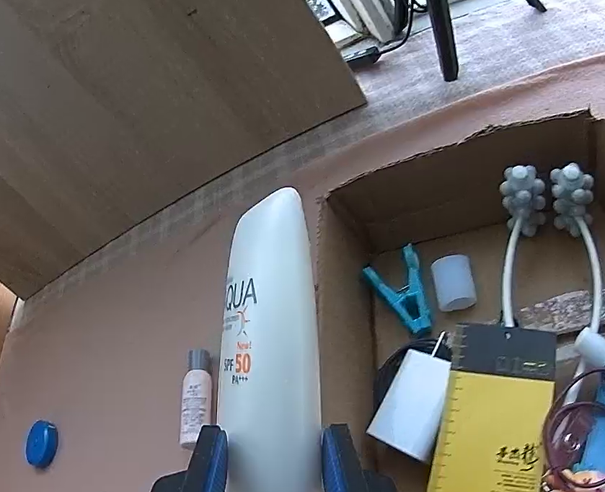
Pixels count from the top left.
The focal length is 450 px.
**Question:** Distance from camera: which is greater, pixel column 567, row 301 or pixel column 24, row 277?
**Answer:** Pixel column 24, row 277

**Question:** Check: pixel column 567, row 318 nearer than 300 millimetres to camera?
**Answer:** Yes

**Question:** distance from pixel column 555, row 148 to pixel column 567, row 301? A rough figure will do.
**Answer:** 80 millimetres

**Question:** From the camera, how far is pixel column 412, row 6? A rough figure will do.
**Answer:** 410 millimetres

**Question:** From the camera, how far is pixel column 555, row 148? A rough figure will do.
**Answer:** 205 millimetres

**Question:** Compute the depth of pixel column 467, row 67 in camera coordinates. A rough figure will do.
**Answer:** 353 millimetres

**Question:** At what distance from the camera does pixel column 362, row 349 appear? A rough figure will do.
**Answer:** 228 millimetres

